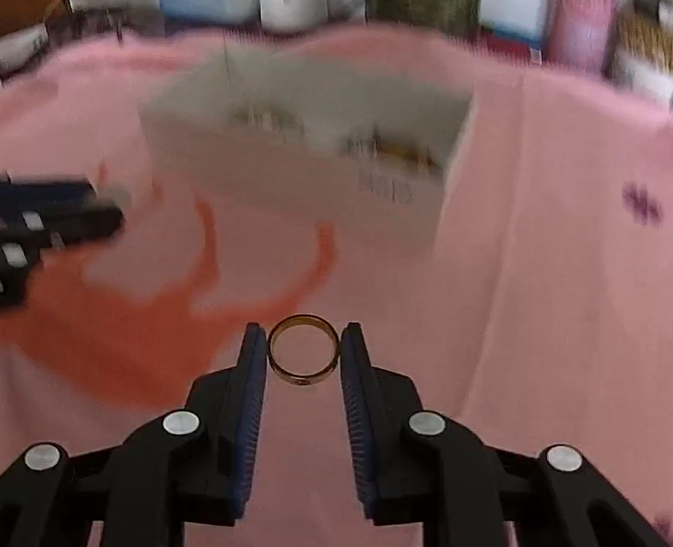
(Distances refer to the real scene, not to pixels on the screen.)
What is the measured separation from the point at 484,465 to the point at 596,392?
13.7 cm

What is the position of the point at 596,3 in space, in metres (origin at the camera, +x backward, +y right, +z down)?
(-0.293, 0.234, -0.225)

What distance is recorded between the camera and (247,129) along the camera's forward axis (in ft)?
0.704

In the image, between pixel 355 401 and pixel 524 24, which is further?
pixel 524 24

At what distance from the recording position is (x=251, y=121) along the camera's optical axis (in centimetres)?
29.4

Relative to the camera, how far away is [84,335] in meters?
0.190

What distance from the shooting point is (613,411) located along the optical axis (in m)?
0.165

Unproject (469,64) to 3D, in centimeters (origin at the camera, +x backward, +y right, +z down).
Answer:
(-34.3, 11.7, -17.4)

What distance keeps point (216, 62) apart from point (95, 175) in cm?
11.7

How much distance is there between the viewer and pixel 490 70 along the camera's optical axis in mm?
341

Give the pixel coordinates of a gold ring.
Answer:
[303, 377]

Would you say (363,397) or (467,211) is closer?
(363,397)

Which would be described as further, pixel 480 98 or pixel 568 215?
pixel 480 98

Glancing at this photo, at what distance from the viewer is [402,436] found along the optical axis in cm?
8.0

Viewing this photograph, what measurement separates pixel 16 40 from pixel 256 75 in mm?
452

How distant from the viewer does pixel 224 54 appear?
290mm

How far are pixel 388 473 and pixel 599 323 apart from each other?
17.0 centimetres

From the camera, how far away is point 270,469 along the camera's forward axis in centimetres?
15.6
